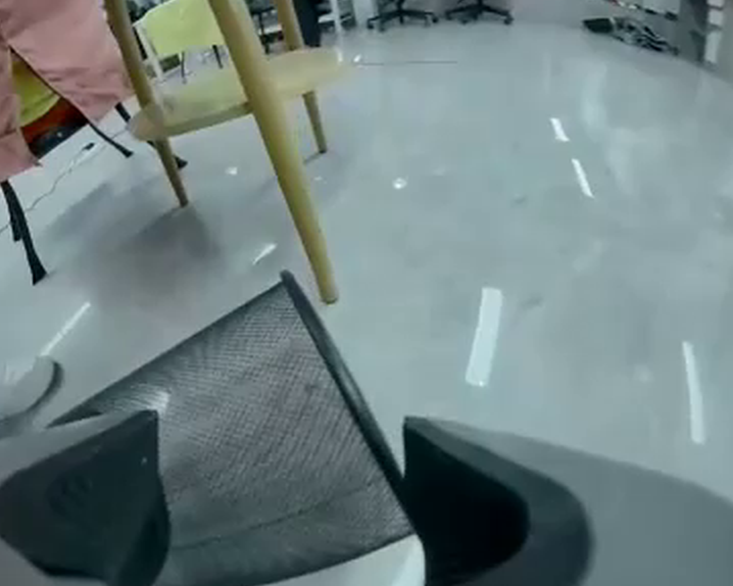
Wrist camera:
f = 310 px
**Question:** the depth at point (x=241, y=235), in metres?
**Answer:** 0.571 metres from the camera.

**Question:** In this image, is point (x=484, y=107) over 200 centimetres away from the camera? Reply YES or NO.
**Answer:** NO

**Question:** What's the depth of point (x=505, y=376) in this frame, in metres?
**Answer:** Its depth is about 0.371 metres.

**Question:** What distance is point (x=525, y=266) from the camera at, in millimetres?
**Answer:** Depth: 474 millimetres.

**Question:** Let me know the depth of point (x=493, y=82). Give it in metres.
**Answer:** Its depth is about 1.065 metres.

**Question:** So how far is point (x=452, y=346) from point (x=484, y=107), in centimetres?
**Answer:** Looks like 85.7 centimetres.

